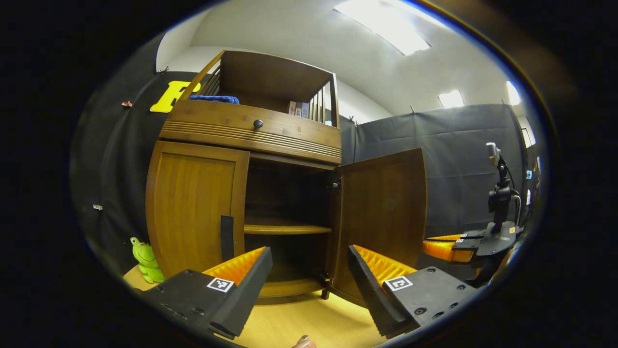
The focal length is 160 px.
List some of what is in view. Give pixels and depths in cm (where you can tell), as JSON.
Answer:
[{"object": "tabletop", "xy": [299, 324]}, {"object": "green frog toy", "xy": [145, 258]}, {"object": "dark shelves", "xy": [285, 227], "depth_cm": 43.7}]

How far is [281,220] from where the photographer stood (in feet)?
1.858

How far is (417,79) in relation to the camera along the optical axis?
4.533 feet

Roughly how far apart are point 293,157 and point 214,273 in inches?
15.42

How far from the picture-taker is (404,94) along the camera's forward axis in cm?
184.0

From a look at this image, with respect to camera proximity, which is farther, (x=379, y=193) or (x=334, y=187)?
(x=334, y=187)

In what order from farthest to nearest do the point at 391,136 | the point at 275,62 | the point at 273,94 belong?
the point at 391,136, the point at 273,94, the point at 275,62

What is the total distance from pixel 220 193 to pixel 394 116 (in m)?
1.500

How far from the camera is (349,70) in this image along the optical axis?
163.8cm

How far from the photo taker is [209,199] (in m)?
0.319

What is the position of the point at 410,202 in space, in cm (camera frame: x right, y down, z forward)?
(21.4, 6.4, 26.6)

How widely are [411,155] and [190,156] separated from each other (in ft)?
1.719

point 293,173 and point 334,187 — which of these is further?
point 293,173

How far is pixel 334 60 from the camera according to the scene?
1486mm

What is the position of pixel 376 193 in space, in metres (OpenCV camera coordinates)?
(0.169, 0.050, 0.350)

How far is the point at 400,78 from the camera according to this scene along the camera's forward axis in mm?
1514

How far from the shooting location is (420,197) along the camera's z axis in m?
0.249

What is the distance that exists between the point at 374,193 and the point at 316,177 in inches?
11.37
